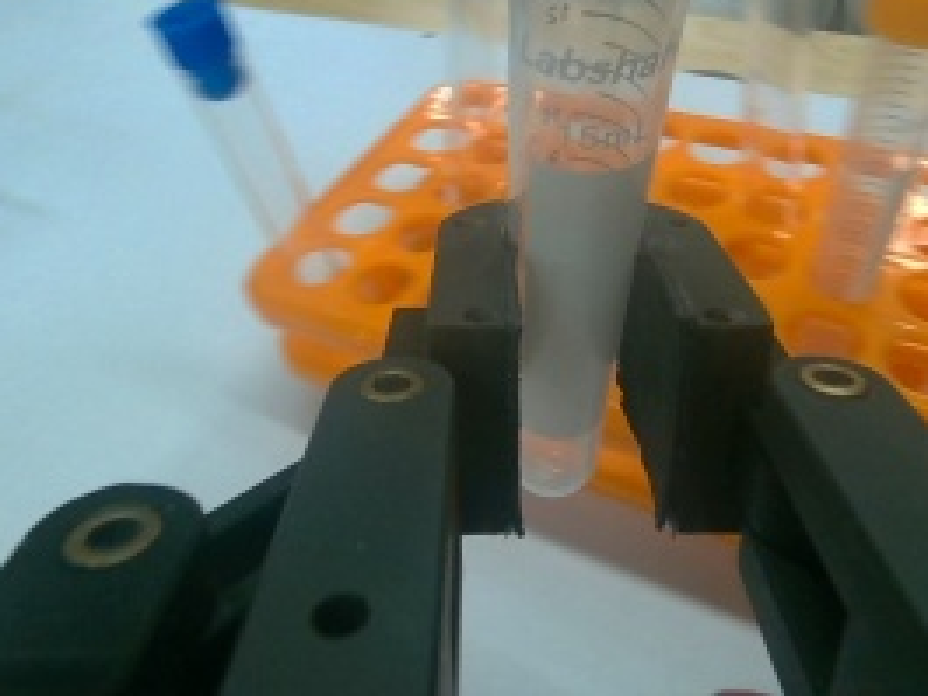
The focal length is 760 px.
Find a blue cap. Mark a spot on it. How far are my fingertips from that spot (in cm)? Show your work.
Where the fingertips would meet: at (570, 320), depth ≈ 11.2 cm
Blue cap: at (187, 22), depth ≈ 16.5 cm
Ahead = object depth - fingertip depth = 16.5 - 11.2 = 5.3 cm
Right of the fingertips ≈ -7.9 cm
Down from the fingertips ≈ -6.2 cm
Straight-line distance = √(ahead² + right² + down²) = √(5.3² + (-7.9)² + (-6.2)²) = 11.4 cm
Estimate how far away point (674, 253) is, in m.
0.090
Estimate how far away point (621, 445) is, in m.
0.183
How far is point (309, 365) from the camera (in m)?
0.231
